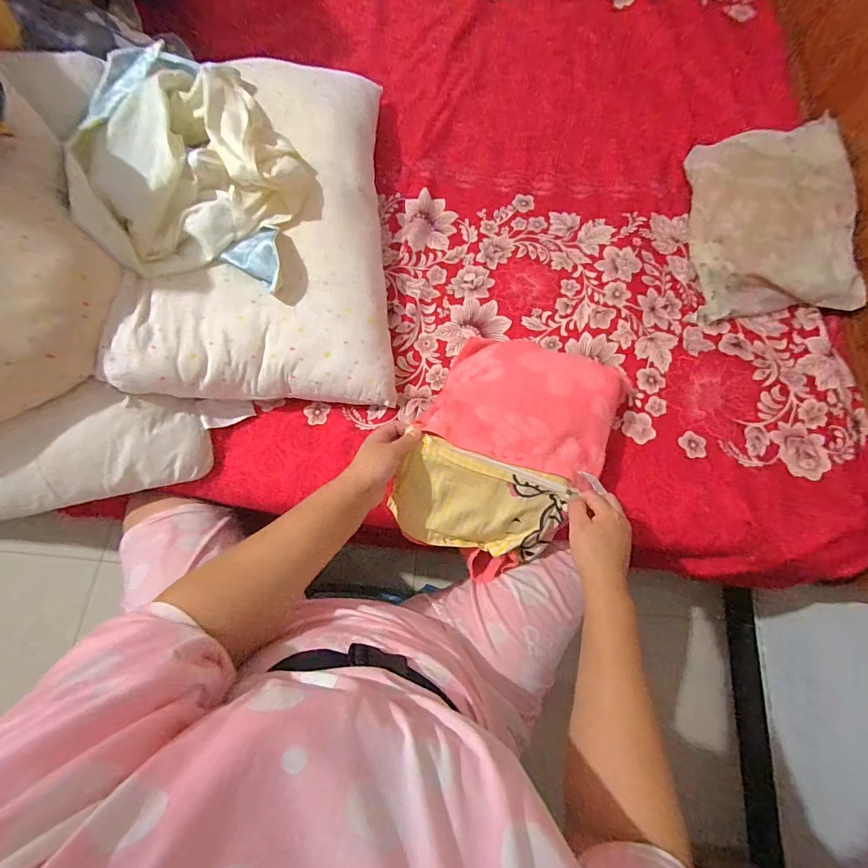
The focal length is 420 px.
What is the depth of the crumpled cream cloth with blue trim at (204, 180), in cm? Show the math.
Edges: (64, 169), (312, 169)
Actual size ≈ 36.8 cm
Apparent size = 312 − 64 = 248 px
Depth = focal length × actual size / apparent size = 420 × 36.8 / 248 = 62.3 cm
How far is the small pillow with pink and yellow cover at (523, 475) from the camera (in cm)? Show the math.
Edges: (603, 364), (472, 578)
Actual size ≈ 36.0 cm
Apparent size = √((603 − 472)² + (578 − 364)²) = 251 px
Depth = focal length × actual size / apparent size = 420 × 36.0 / 251 = 60.2 cm
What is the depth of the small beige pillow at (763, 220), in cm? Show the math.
Edges: (763, 129), (781, 310)
Actual size ≈ 32.2 cm
Apparent size = √((781 − 763)² + (310 − 129)²) = 182 px
Depth = focal length × actual size / apparent size = 420 × 32.2 / 182 = 74.3 cm
